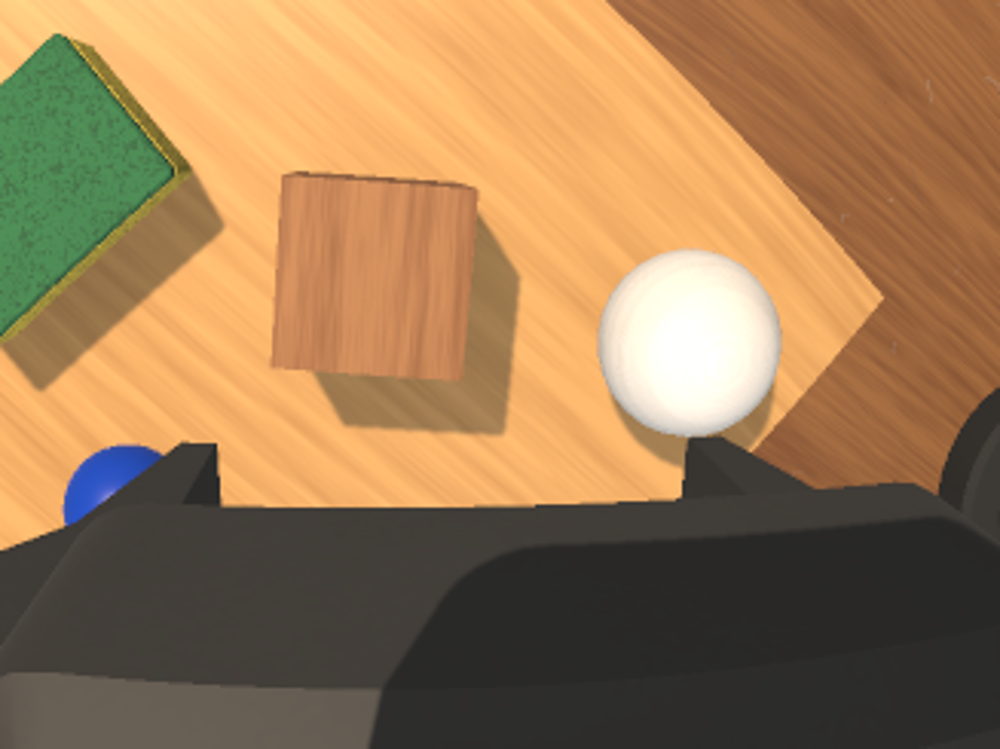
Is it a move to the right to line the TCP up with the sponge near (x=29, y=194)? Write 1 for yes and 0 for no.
0
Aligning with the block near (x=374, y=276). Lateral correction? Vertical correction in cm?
left by 1.3; up by 1.2
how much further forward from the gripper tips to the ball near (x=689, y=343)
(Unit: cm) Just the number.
10.7
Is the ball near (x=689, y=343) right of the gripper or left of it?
right
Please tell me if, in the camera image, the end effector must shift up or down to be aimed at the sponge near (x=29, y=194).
up
